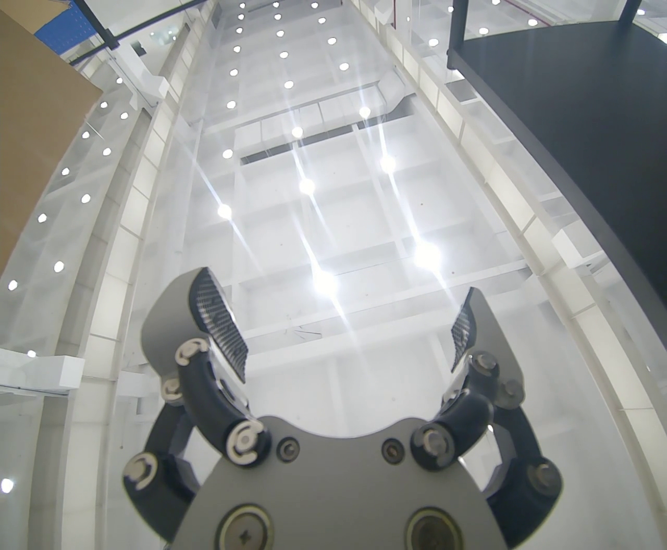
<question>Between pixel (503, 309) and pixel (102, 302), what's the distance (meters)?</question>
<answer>9.738 m</answer>
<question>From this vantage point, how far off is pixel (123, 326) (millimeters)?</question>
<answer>6581 mm</answer>
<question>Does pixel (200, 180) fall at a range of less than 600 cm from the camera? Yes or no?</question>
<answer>No</answer>
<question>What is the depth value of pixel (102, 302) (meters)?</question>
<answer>6.040 m</answer>
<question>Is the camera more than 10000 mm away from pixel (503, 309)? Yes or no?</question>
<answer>No</answer>
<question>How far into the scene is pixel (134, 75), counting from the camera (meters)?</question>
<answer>7.731 m</answer>
